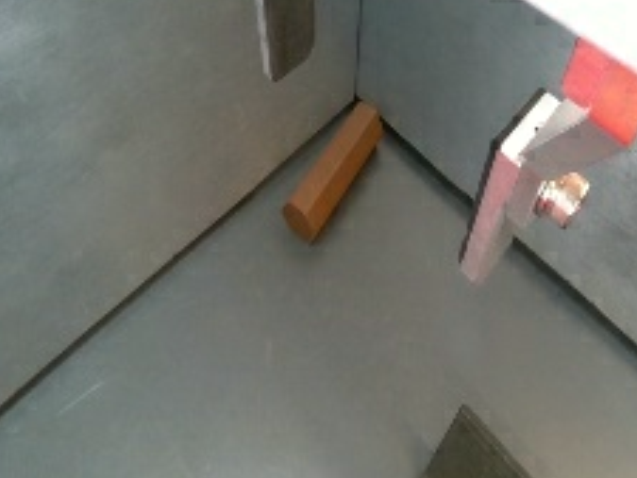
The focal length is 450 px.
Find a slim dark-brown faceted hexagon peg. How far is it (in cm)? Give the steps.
Position in the image: (338, 171)
Endpoints: (318, 159), (353, 183)
Size in pixels = sqrt((353 - 318)^2 + (183 - 159)^2) = 42 px
Actual size: about 3.2 cm
Distance from the camera = focal length * actual size / size in pixels = 450 * 3.2 / 42 = 34.3 cm
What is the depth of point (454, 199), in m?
0.36
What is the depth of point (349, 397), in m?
0.29
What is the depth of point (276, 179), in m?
0.37
